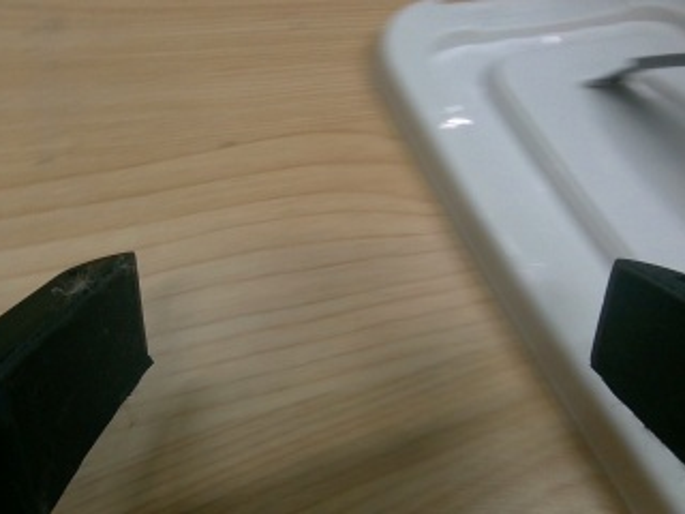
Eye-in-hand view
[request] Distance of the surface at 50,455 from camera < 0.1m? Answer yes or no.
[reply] yes
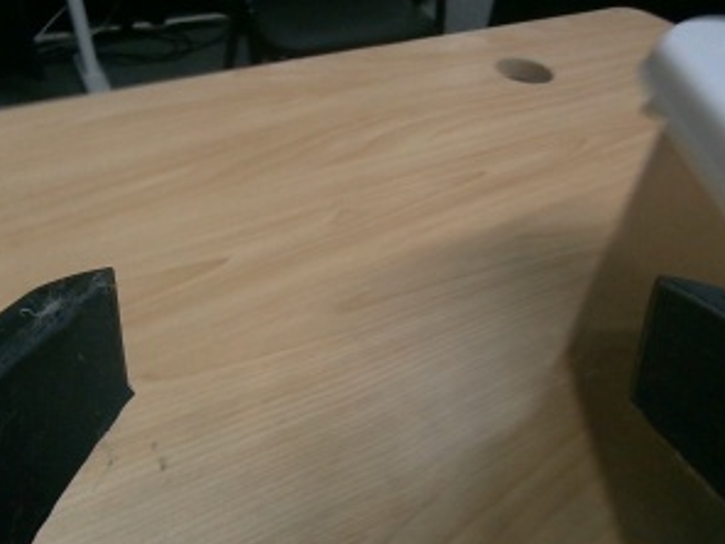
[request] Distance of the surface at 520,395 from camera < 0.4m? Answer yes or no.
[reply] yes
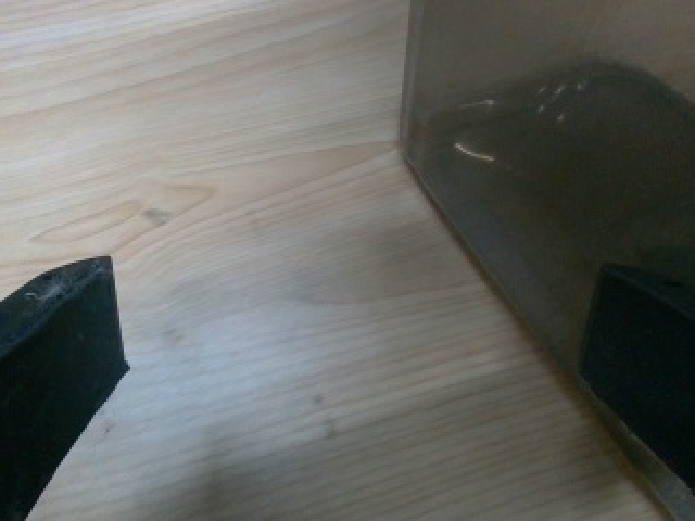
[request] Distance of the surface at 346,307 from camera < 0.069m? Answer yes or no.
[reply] no
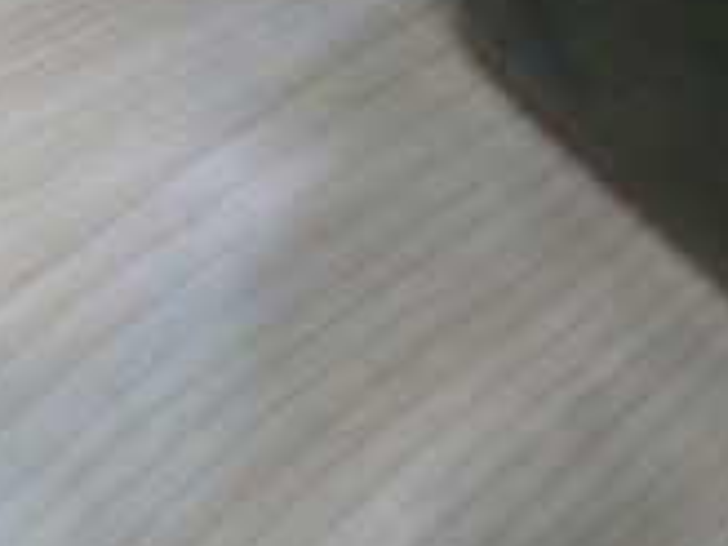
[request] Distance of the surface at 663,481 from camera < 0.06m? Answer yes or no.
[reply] no
